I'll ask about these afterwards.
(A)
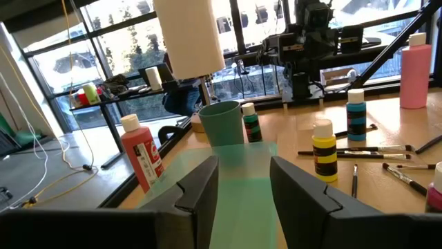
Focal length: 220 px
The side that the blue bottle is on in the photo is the right.
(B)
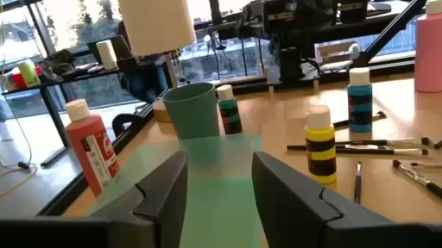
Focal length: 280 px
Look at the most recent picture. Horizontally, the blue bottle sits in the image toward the right.
